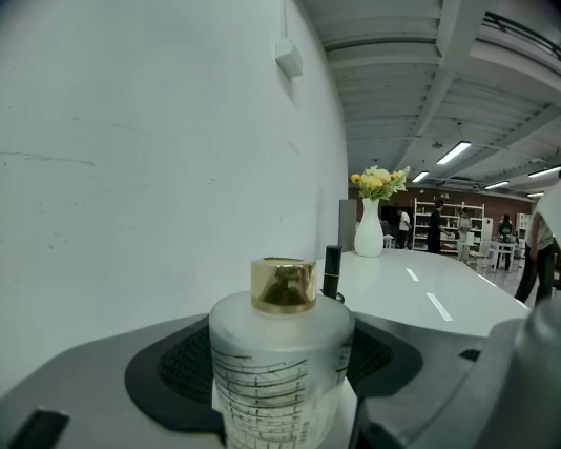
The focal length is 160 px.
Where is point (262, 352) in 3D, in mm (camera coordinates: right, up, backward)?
(-8, -58, -59)

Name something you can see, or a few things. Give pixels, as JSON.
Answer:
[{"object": "small frosted bottle", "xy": [281, 388]}]

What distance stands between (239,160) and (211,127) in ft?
0.204

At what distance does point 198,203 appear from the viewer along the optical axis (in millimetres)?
171

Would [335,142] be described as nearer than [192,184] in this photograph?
No

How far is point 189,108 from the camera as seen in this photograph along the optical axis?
0.489ft

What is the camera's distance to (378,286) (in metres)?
0.279

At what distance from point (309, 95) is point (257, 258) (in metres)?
0.665

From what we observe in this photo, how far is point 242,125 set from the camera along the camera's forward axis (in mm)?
232

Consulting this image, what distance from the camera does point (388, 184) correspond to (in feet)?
1.600

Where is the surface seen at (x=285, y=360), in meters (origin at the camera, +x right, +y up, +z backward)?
(0.002, -0.061, -0.057)

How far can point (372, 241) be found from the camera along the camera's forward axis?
50.2 cm

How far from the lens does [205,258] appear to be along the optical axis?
180 millimetres

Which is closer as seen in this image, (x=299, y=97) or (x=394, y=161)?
(x=299, y=97)

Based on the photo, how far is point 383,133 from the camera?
254.7 cm

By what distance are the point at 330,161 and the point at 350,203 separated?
18.76 inches

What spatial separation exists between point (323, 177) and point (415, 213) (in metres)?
5.767

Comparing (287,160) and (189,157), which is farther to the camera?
(287,160)
